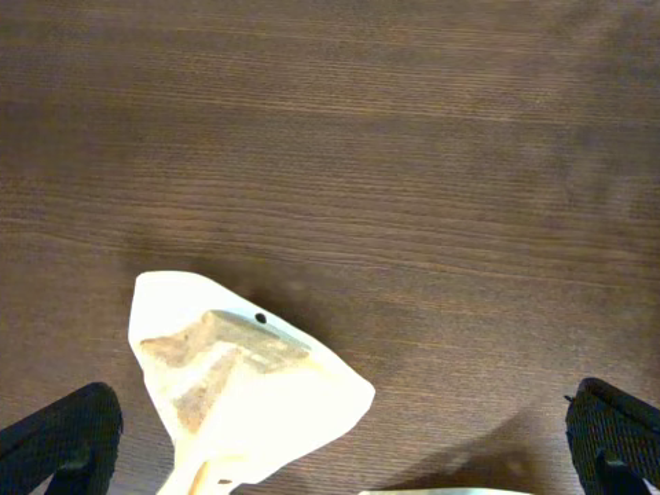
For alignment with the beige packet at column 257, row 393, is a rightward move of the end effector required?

No

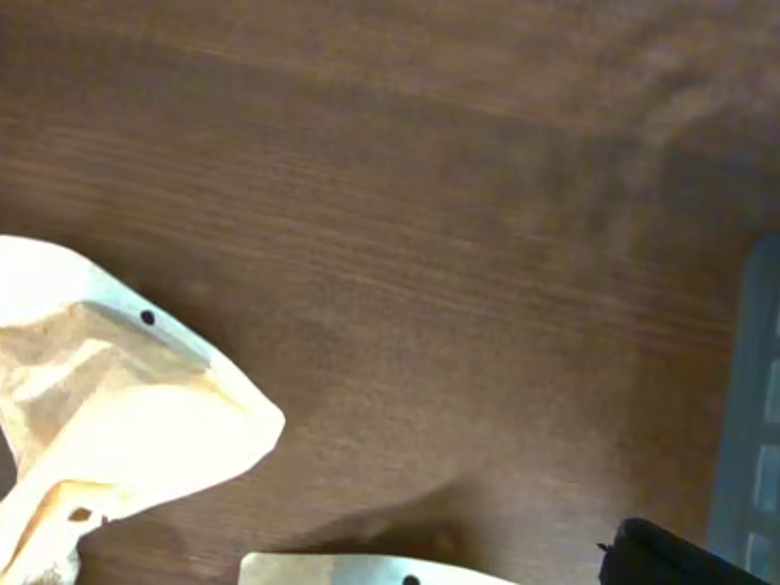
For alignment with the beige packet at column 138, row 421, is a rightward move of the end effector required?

No

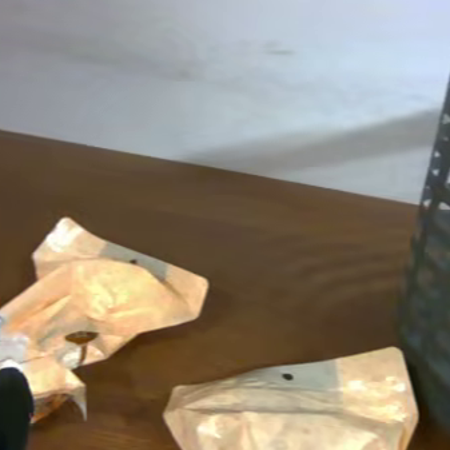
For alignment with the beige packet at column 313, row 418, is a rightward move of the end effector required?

Yes

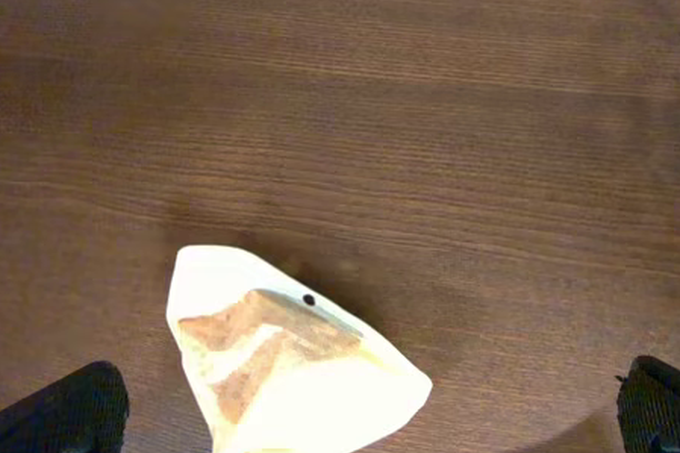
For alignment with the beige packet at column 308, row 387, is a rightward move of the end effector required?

No

